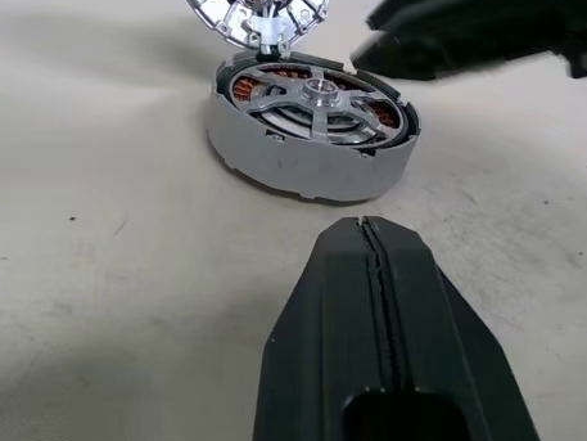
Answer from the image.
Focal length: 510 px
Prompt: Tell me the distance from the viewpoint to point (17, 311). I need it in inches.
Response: 5.4 inches

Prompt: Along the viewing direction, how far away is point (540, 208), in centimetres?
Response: 23.9 centimetres

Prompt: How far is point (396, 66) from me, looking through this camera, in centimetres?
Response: 17.4 centimetres

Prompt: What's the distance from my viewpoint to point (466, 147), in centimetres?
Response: 27.5 centimetres

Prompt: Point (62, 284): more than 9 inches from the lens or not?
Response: nope

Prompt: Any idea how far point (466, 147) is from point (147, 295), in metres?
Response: 0.197 metres

